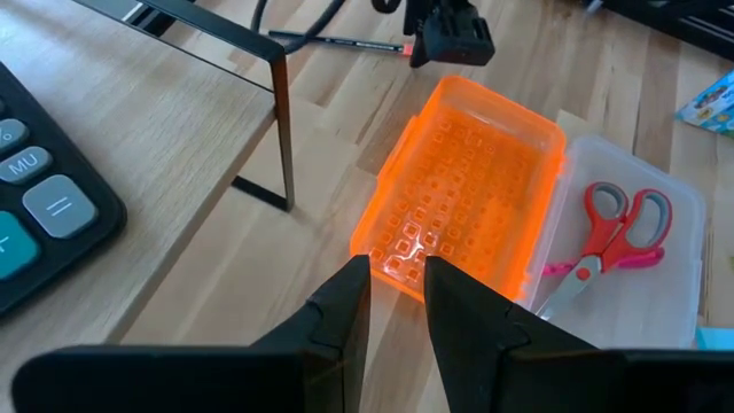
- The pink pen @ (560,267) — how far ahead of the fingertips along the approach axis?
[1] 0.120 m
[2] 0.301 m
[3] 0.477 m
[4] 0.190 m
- 4
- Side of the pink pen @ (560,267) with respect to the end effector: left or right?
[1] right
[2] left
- 1
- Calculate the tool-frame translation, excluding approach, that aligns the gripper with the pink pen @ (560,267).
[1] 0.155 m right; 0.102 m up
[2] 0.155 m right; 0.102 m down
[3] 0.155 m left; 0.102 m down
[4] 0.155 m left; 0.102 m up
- 2
